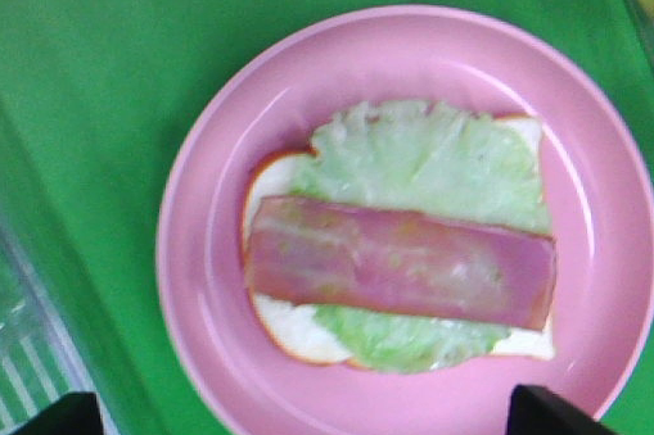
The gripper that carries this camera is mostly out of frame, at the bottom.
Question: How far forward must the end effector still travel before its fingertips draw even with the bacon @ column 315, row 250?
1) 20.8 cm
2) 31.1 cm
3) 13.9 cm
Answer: 3) 13.9 cm

